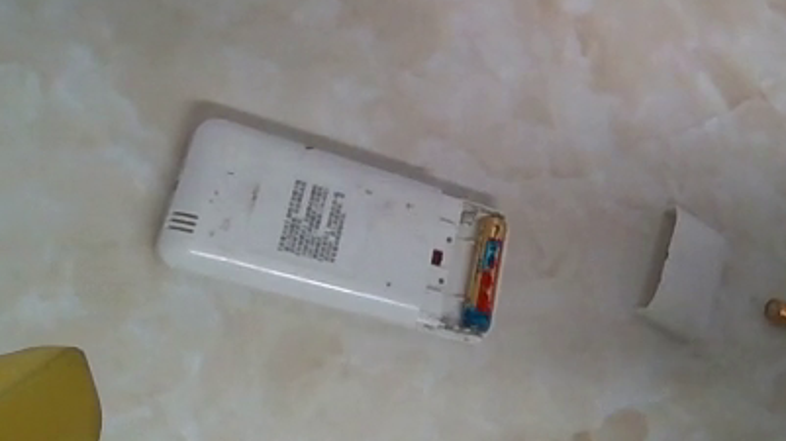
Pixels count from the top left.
<question>The gripper needs to line up with the remote control near (320, 247); what side-to-side move does that take?</question>
<answer>55 mm to the left.</answer>
<question>Going 100 mm along the direction the fingers point: short of the remote control near (320, 247) still?</question>
<answer>Yes.</answer>
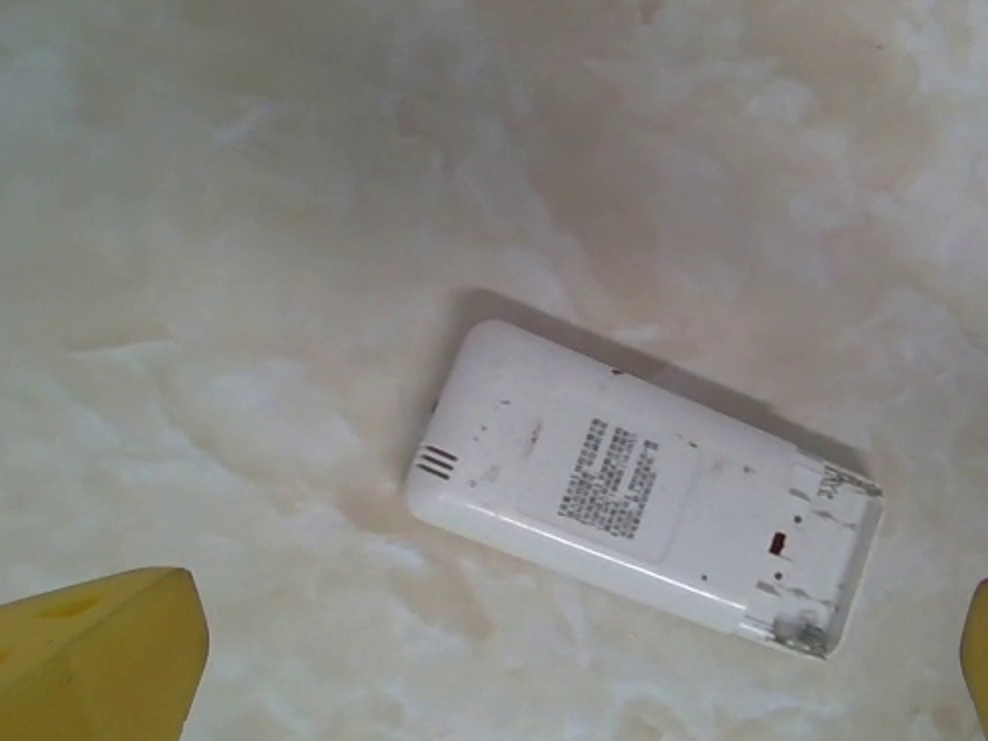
<question>The gripper needs to line up with the remote near (642, 491); what side-to-side move does that take?</question>
<answer>15 mm to the right.</answer>
<question>Going 60 mm along the direction the fingers point: short of the remote near (642, 491) still?</question>
<answer>Yes.</answer>
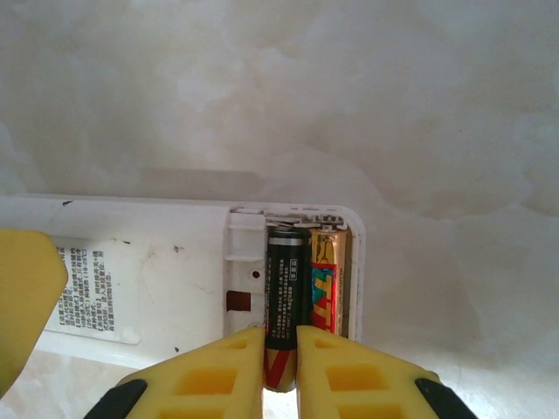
<question>The gripper needs to line up with the gold battery near (326, 278); what side-to-side move does that take?</question>
<answer>11 mm to the right.</answer>
